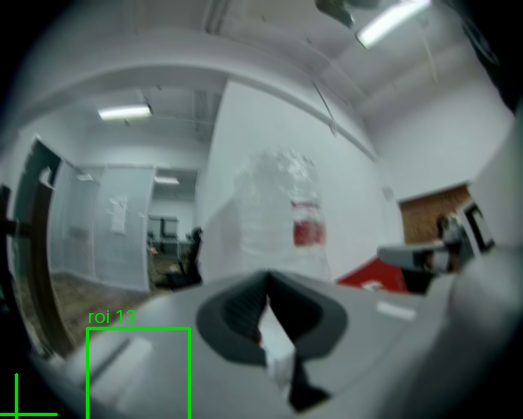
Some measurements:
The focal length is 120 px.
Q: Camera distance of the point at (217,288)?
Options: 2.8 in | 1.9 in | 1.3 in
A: 2.8 in
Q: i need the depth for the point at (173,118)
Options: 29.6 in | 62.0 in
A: 62.0 in
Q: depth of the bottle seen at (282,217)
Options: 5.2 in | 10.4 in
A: 10.4 in
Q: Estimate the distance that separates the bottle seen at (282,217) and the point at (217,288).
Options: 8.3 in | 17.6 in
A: 8.3 in
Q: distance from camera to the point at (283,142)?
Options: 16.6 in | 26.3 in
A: 26.3 in
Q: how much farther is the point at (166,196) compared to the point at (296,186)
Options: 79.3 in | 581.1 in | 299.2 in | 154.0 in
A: 154.0 in
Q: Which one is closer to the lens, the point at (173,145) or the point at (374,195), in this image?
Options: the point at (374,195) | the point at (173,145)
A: the point at (374,195)
